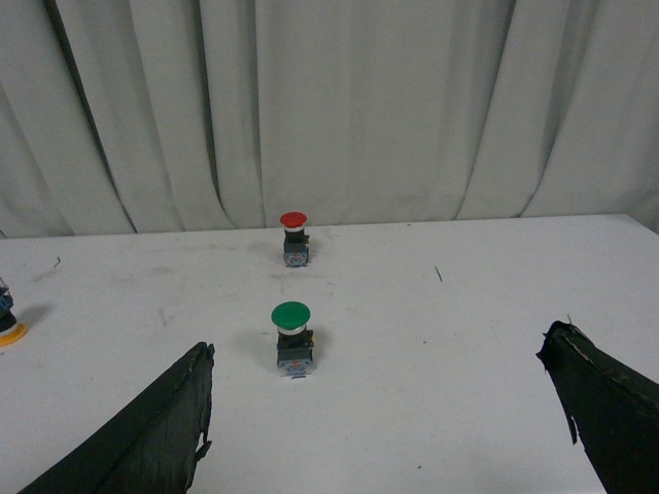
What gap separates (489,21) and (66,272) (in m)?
0.707

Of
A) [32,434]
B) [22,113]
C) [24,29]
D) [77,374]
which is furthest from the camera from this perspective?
[22,113]

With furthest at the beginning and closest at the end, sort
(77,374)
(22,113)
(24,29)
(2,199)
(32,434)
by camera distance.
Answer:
(2,199)
(22,113)
(24,29)
(77,374)
(32,434)

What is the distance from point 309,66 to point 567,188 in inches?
18.59

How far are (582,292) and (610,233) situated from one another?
20.7 centimetres

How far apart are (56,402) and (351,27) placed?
55.7 centimetres

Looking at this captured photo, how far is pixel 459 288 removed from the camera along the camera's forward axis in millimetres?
562

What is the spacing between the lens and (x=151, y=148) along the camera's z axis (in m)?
0.627

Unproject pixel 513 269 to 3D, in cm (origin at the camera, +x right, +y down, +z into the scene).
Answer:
(26.8, 2.5, 59.7)

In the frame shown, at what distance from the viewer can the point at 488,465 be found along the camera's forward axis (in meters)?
0.347

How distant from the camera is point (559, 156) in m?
0.643

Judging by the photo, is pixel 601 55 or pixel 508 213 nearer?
pixel 601 55

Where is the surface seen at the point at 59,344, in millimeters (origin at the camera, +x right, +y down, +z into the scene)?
(-328, 112, 491)

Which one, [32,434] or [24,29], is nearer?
[32,434]

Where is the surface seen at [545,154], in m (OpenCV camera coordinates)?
(0.341, -0.154, 0.646)

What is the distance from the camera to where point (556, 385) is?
0.096 meters

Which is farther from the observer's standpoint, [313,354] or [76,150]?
[76,150]

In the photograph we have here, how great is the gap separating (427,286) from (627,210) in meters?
0.446

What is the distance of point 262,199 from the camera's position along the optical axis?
0.683 metres

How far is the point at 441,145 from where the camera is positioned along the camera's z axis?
0.632 meters

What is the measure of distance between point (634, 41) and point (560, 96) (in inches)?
4.03

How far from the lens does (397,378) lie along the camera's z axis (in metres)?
0.431

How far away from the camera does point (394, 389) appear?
16.44 inches
